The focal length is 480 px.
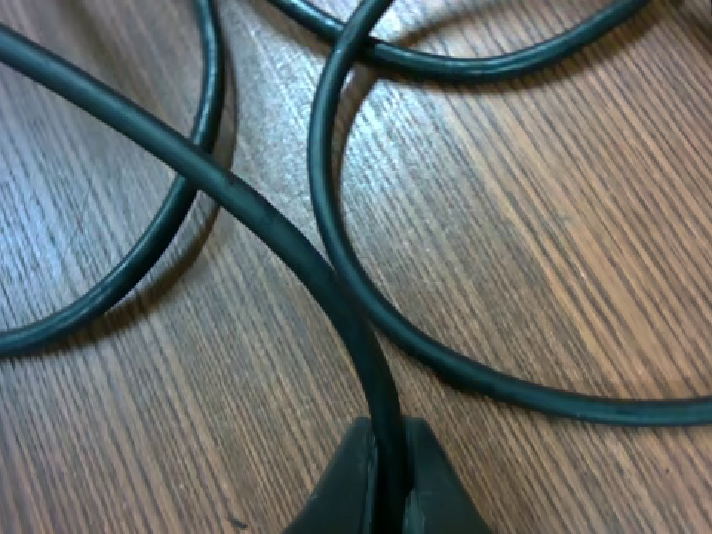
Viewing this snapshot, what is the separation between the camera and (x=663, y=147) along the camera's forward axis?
0.11 metres

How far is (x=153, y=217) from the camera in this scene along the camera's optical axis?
11.6cm

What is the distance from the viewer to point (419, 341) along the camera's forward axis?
0.10 metres

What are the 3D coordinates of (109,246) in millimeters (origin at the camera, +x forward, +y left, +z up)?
(115, 57, 5)

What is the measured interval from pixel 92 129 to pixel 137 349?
0.06 m

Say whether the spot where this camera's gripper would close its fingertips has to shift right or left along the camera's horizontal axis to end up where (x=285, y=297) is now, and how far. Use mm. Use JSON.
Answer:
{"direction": "left", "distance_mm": 23}

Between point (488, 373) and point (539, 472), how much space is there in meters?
0.02

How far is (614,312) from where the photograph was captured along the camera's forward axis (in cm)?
10.0

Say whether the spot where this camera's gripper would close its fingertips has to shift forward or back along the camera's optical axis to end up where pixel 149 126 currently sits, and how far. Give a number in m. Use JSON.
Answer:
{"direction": "back", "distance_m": 0.018}

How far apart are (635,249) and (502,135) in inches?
1.58

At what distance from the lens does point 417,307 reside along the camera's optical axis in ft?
0.34

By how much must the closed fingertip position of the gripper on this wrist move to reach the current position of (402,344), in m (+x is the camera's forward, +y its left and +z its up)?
(0.006, -0.003, 0.018)

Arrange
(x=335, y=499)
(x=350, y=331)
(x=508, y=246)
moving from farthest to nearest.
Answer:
(x=508, y=246) > (x=350, y=331) > (x=335, y=499)

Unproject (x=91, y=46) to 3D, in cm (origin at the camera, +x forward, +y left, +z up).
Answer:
(12.7, 6.7, 5.6)

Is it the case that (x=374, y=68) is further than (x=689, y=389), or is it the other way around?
(x=374, y=68)

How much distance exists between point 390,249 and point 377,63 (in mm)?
47

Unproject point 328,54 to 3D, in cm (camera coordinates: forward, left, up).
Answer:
(12.0, 0.7, 5.3)

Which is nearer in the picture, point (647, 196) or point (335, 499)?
point (335, 499)

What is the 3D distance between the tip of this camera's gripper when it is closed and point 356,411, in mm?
11

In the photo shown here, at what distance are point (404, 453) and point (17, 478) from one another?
8.4cm

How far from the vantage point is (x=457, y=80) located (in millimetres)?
115

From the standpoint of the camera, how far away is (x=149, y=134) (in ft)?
0.25

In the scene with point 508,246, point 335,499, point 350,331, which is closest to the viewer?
point 335,499

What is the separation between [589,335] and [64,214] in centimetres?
12.3

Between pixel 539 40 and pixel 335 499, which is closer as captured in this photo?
pixel 335 499

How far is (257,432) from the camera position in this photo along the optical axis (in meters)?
0.10

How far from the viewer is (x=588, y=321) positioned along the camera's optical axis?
101 mm
